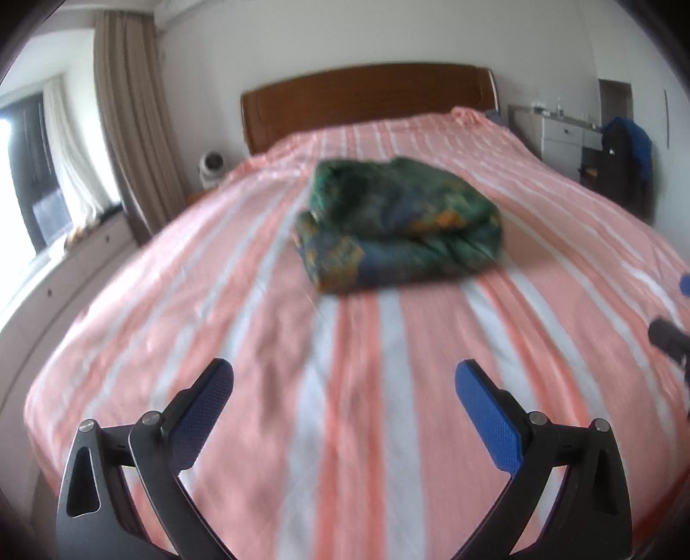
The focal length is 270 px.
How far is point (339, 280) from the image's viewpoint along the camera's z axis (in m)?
0.313

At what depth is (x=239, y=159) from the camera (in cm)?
181.9

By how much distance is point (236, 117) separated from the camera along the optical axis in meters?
1.615

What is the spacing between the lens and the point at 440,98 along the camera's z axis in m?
1.373

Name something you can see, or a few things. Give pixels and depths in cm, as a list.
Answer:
- wooden headboard (367,99): 142.8 cm

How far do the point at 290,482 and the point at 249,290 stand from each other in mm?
286

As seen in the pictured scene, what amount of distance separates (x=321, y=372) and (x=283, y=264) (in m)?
0.235

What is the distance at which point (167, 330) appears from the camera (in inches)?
13.19

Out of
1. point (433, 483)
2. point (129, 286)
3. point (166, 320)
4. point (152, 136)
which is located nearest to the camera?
point (433, 483)

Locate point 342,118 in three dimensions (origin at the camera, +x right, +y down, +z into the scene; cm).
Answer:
(-0.1, -111.6, 150.4)

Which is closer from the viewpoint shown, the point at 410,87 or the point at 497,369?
the point at 497,369

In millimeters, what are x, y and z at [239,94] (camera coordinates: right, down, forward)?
(-783, -1455, 1504)

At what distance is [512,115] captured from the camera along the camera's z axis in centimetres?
143.5

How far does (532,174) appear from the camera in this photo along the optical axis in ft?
2.371

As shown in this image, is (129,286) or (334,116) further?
(334,116)

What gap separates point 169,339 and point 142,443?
33.8 cm

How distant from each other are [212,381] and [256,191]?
3.171ft

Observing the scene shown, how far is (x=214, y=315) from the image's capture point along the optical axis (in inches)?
13.66
